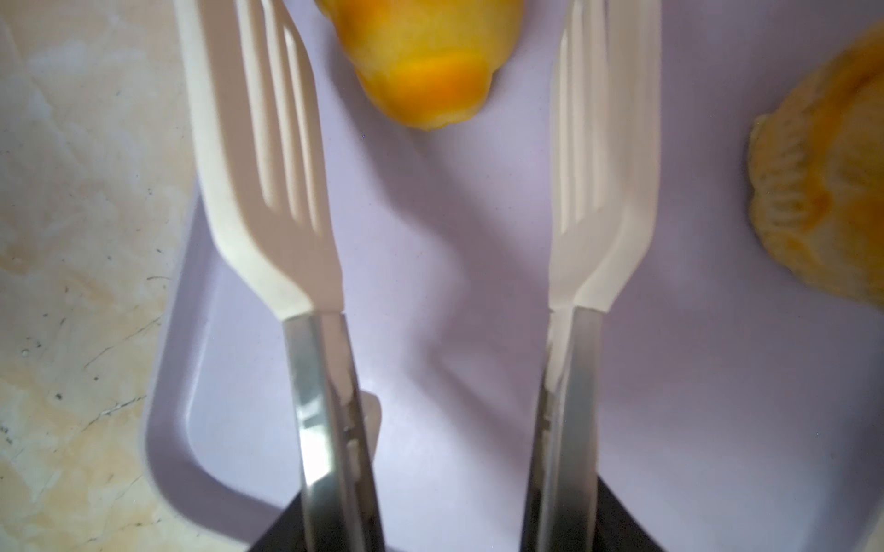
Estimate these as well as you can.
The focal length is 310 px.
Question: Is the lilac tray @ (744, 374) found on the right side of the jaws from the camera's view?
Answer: yep

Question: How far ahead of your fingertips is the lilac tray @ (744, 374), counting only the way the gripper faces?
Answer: approx. 2.6 centimetres

